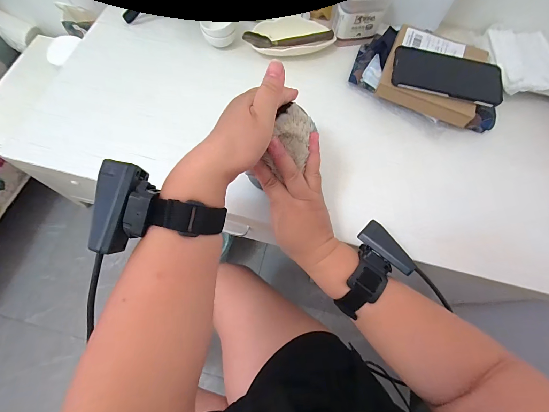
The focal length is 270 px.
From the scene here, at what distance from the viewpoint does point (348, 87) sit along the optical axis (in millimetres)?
464

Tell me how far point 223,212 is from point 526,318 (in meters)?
0.554

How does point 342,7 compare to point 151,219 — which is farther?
point 342,7

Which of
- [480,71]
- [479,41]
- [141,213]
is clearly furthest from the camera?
[479,41]

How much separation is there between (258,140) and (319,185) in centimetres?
11.1

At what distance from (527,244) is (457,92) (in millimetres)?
339

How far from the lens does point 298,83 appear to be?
1.496ft

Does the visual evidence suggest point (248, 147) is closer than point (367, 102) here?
Yes

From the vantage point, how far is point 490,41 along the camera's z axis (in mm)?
477

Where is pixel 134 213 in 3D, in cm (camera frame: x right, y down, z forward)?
(-10.5, 0.6, 20.6)

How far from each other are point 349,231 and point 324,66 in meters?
0.301

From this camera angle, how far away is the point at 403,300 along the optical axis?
12.34 inches

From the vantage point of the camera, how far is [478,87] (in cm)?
41.0

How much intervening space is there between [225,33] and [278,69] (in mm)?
314

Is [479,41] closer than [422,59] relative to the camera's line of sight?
No

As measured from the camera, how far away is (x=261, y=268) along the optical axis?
1086 mm

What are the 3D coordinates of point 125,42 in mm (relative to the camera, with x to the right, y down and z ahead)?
(-267, -293, 489)

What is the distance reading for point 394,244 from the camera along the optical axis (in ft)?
1.046

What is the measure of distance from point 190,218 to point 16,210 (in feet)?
3.637

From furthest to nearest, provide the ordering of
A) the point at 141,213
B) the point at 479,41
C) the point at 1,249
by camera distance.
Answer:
the point at 1,249 → the point at 479,41 → the point at 141,213

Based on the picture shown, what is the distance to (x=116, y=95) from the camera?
1.504ft

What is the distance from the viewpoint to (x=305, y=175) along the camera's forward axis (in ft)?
0.997

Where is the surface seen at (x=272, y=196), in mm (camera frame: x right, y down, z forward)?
(-2, -10, 300)
